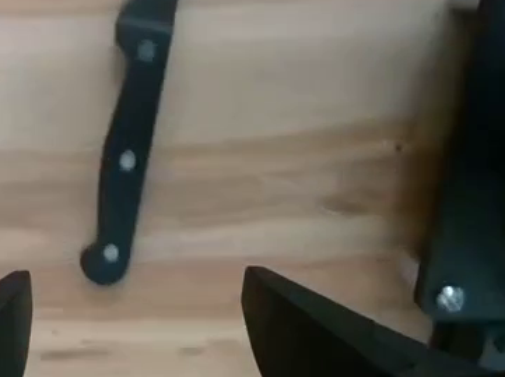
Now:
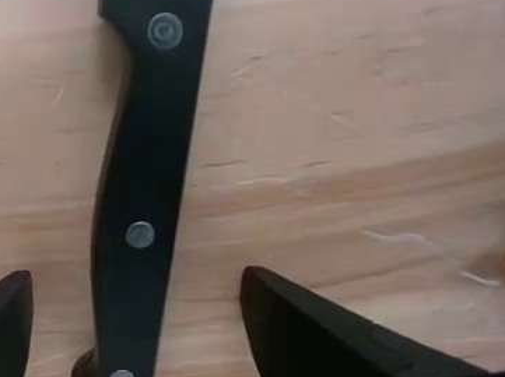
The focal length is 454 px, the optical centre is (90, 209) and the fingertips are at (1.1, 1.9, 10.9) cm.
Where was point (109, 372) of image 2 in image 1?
[103, 247]
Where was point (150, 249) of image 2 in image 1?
[133, 172]
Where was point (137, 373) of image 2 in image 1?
[120, 250]
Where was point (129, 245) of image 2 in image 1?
[121, 164]
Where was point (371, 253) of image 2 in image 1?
[262, 191]
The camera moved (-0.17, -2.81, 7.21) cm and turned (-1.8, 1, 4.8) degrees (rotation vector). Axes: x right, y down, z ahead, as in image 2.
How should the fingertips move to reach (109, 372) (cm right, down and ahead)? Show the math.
Same point in image 1: (103, 247)
Lens distortion: small
Without the rotation = (103, 247) rotated by (1.8, -1, -4.8) degrees = (98, 232)
Disparity in y = 232 - 372 = -140 px
Pixels from centre = 232 - 209 = 23 px
Depth = (focal length * move down - pixels from centre * move ahead) / disparity = (454 * (-2.81) - 23 * 7.21) / (-140) = (-1275.74 - 165.83) / (-140) = -1441.57 / (-140) = 10.3 cm
Right of the camera = (x - centre x) * depth / focal length = (109 - 90) * 10.3 / 454 = 0.4 cm
Down from the camera = (y - centre y) * depth / focal length = (372 - 209) * 10.3 / 454 = 3.7 cm
From the fingertips = (right, down, depth) - fingertips = (0.4, 3.7, 10.3) - (1.1, 1.9, 10.9) = (-0.7, 1.8, -0.6) cm
Between the fingers? maybe
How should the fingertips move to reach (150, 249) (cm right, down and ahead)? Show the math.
Same point in image 1: (133, 172)
Lens distortion: small
Without the rotation = (133, 172) rotated by (1.8, -1, -4.8) degrees = (121, 155)
Disparity in y = 155 - 249 = -94 px
Pixels from centre = 155 - 209 = -54 px
Depth = (focal length * move down - pixels from centre * move ahead) / disparity = (454 * (-2.81) - (-54) * 7.21) / (-94) = (-1275.74 - (-389.34)) / (-94) = -886.4 / (-94) = 9.4 cm
Right of the camera = (x - centre x) * depth / focal length = (150 - 90) * 9.4 / 454 = 1.2 cm
Down from the camera = (y - centre y) * depth / focal length = (249 - 209) * 9.4 / 454 = 0.8 cm
From the fingertips = (right, down, depth) - fingertips = (1.2, 0.8, 9.4) - (1.1, 1.9, 10.9) = (0.1, -1.1, -1.5) cm
Between the fingers? maybe
